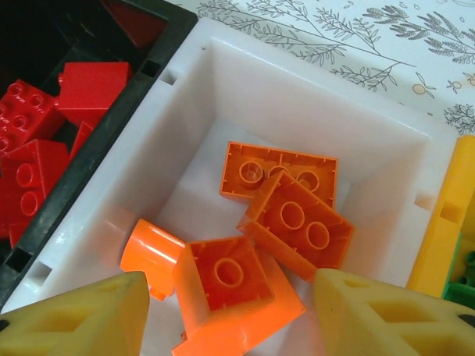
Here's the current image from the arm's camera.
The yellow container at (444, 222) is the goal: which vertical direction on screen gets the black container at (114, 122) there? -> Down
Hey, how would you shift the black container at (114, 122) so it ends up where the white container at (233, 83) is? Use the camera's left/right, up/down and forward/back. -> 5 centimeters to the right, 2 centimeters up and 3 centimeters forward
What horizontal direction, left or right, takes the white container at (233, 83) to the yellow container at (444, 222) in this picture? -> Right
